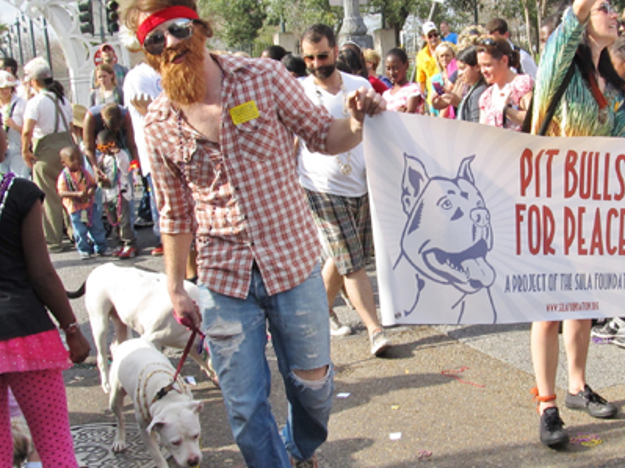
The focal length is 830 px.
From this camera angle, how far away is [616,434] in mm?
4130

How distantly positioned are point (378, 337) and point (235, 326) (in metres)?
2.75

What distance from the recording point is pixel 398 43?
38.3 metres

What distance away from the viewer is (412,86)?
385cm

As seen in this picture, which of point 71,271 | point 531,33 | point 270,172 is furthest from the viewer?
point 531,33

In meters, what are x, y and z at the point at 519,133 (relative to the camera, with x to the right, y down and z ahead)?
(0.99, -0.48, 3.89)

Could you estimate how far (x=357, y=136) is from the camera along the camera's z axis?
11.0ft

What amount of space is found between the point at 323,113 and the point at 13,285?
4.37ft

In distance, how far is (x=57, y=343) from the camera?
10.6 ft

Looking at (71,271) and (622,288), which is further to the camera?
(71,271)

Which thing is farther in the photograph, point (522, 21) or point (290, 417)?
point (522, 21)

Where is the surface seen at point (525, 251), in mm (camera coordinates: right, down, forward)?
(1041, 85, 3948)

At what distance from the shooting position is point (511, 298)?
12.8 ft

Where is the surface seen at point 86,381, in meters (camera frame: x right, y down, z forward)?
(-1.54, 1.02, 5.96)

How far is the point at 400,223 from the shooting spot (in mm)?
3803

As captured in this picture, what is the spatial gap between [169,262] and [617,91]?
8.15 feet

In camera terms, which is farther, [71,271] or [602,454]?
[71,271]

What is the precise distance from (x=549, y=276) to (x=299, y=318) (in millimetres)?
1433

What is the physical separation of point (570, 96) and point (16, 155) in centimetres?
820

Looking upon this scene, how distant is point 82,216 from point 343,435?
20.9ft

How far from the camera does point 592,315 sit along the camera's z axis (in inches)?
157

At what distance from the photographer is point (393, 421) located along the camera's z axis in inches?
182

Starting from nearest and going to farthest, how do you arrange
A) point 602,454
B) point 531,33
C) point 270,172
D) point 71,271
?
1. point 270,172
2. point 602,454
3. point 71,271
4. point 531,33
